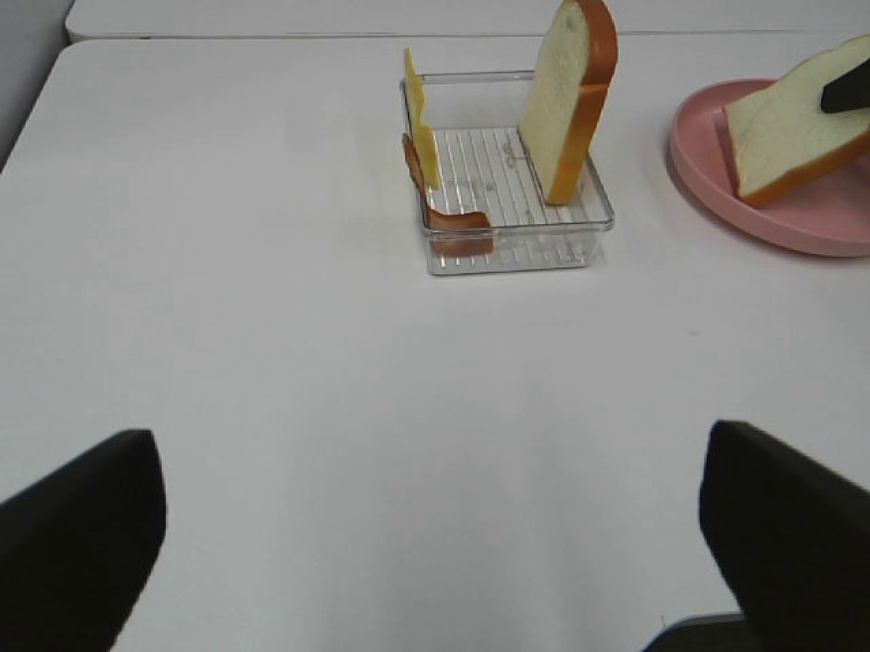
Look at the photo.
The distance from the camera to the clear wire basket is 569 mm.
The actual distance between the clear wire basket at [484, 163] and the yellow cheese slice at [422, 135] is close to 79 mm.
